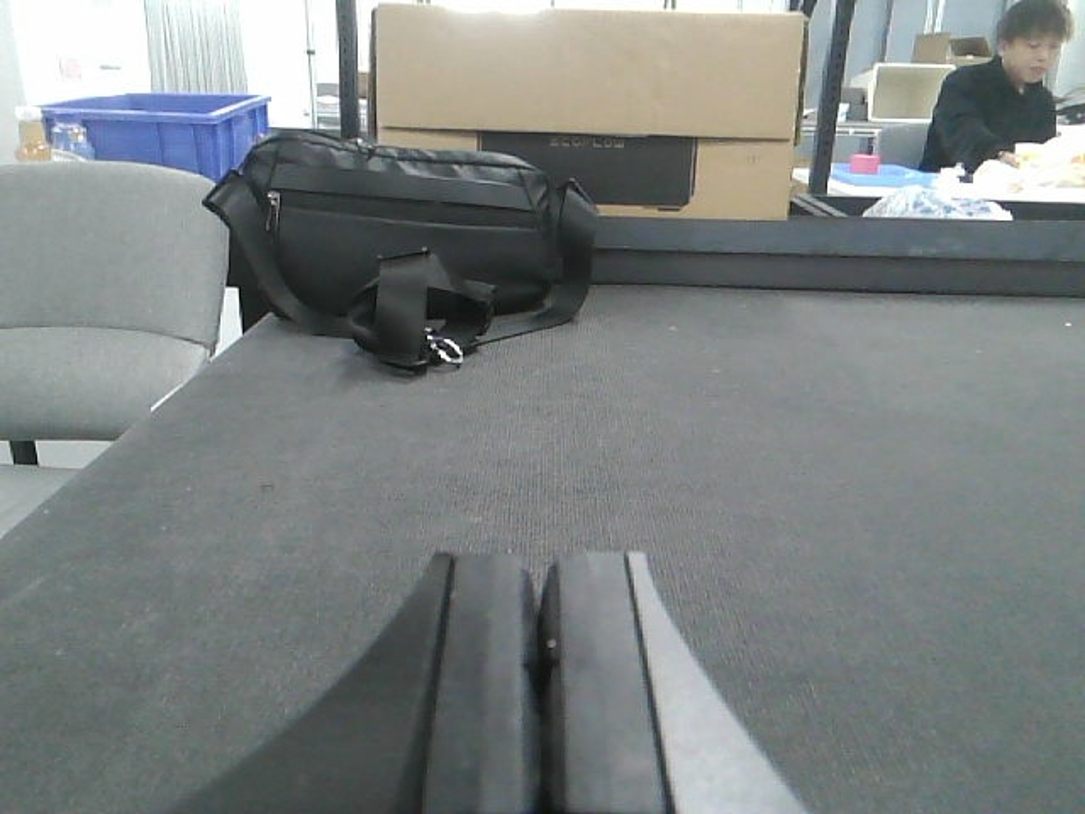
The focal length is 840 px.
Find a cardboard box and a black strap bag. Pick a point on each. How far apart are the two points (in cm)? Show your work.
Cardboard box: pixel (585, 104), depth ≈ 88.1 cm
Black strap bag: pixel (407, 231), depth ≈ 76.3 cm
Gap in the image plane ≈ 22.9 cm
Depth gap = 88.1 - 76.3 = 11.8 cm
Total distance = √(gap in the image plane² + depth gap²) = √(22.9² + 11.8²) = 25.8 cm
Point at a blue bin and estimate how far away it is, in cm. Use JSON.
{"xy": [158, 129], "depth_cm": 137.6}
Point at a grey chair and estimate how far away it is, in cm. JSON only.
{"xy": [92, 289], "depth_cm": 115.1}
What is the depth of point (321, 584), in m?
0.390
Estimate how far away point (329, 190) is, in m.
0.754
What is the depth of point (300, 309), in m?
0.765
